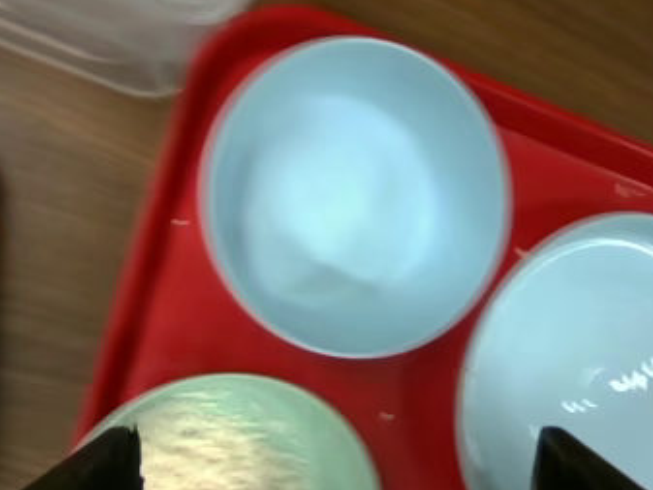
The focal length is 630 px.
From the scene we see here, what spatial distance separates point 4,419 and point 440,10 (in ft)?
0.850

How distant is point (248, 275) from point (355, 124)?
0.082 m

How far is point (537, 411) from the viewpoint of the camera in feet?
1.012

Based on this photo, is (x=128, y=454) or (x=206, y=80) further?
(x=206, y=80)

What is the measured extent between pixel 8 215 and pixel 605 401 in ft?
0.958

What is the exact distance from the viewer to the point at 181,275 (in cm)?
26.3

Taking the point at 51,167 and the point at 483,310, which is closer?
the point at 51,167

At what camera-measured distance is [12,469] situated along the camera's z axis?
9.86 inches

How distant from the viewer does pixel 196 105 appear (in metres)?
0.256

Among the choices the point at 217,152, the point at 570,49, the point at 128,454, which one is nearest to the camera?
the point at 128,454

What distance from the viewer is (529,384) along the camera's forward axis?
0.307m

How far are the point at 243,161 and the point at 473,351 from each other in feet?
0.455

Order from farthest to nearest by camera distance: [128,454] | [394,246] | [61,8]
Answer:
1. [394,246]
2. [61,8]
3. [128,454]

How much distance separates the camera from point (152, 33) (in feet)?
0.819

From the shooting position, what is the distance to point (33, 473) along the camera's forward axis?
0.829 ft

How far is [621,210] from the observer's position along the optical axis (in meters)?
0.320

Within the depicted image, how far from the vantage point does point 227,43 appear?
25.4 centimetres

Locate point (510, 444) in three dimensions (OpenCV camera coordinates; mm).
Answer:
(90, 97, 305)

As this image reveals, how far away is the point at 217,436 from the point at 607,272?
208 millimetres

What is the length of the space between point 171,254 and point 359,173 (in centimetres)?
8.8

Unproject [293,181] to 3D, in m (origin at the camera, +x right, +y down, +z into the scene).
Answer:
(-0.014, -0.028, 0.273)

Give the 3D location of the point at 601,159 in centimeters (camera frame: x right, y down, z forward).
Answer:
(13.9, -4.3, 31.2)

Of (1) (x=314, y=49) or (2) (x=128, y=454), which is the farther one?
(1) (x=314, y=49)
